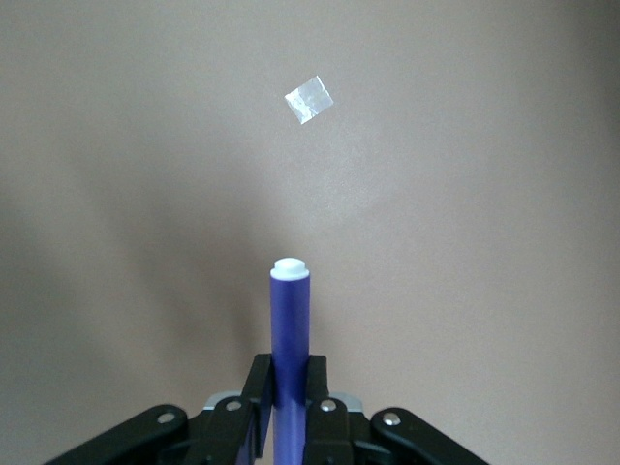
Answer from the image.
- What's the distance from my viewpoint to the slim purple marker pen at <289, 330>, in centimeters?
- Its depth is about 14.5 cm.
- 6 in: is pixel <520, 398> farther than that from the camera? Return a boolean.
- True
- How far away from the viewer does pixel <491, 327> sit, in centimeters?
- Close to 30.7 cm.
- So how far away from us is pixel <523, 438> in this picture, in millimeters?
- 322 mm from the camera.
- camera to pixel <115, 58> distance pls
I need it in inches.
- About 10.3 in.
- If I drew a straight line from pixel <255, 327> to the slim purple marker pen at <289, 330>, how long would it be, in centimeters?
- They're about 15.5 cm apart.
